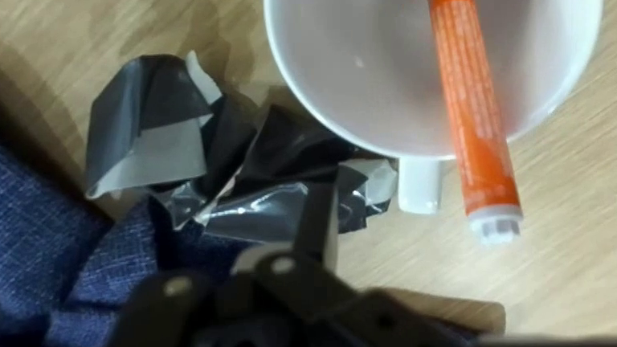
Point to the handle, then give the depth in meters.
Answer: [420, 187], 0.19 m
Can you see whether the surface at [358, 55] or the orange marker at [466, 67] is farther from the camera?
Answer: surface at [358, 55]
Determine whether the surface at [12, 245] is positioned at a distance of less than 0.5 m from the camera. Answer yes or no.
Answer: Yes
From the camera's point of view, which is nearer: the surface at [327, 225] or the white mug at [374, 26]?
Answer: surface at [327, 225]
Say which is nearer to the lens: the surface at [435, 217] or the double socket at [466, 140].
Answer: No double socket in view
